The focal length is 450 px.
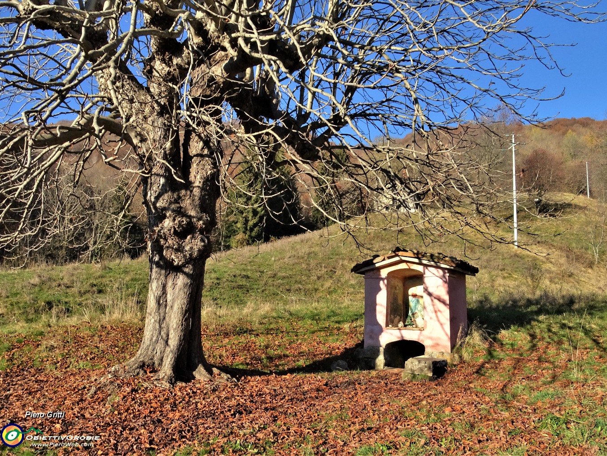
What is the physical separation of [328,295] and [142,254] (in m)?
11.6

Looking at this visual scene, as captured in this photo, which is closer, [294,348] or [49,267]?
[294,348]

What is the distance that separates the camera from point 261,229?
31.2m

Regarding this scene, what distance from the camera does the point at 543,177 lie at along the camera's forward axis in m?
7.40

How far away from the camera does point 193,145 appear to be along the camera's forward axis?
6671 mm

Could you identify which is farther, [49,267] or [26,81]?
[49,267]

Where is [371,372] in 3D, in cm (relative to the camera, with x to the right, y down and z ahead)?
(131, 279, 870)

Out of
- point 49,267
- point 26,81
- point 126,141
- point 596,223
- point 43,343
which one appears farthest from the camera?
point 596,223

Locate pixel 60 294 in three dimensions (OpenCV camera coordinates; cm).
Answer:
(-781, 213, 1445)

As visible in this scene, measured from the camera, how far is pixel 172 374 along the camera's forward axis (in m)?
6.13

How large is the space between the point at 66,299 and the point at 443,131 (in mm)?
12385

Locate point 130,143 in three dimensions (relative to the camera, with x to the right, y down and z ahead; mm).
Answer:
(-2588, -1263, 6741)

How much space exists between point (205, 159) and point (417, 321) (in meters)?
6.36

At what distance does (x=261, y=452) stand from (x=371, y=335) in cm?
562

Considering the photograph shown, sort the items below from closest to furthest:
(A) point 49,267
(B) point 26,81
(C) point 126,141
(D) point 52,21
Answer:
(B) point 26,81, (D) point 52,21, (C) point 126,141, (A) point 49,267

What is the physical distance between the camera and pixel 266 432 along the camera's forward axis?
481cm

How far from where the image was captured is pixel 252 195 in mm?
4926

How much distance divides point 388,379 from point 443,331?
1904 millimetres

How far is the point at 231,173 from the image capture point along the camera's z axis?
23.5ft

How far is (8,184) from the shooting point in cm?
677

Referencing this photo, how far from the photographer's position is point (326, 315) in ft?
45.5

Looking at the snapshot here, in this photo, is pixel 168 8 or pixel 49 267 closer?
pixel 168 8

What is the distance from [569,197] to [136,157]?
30376 mm
